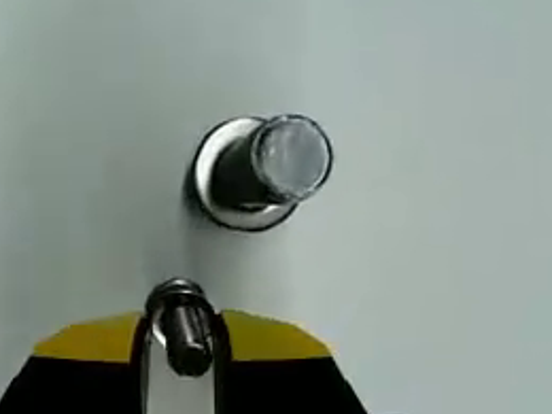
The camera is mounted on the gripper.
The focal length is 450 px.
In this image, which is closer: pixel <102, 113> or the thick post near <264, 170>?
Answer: thick post near <264, 170>
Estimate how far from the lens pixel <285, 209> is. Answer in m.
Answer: 0.140
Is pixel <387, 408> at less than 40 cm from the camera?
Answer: Yes.
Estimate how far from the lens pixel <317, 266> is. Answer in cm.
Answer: 16.1
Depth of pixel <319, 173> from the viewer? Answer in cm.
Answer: 9.1
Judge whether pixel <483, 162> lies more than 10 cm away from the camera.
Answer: Yes.
